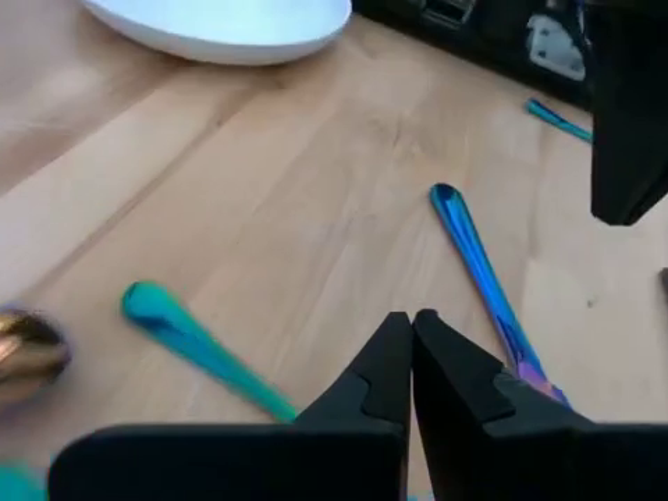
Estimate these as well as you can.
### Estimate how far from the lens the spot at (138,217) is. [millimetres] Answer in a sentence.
The camera is 210mm from the spot at (138,217).

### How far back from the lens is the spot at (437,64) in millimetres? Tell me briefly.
Around 372mm.

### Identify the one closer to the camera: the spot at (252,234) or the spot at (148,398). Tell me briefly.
Should be the spot at (148,398).

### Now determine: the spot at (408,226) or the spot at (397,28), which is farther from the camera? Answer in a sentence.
The spot at (397,28) is further.

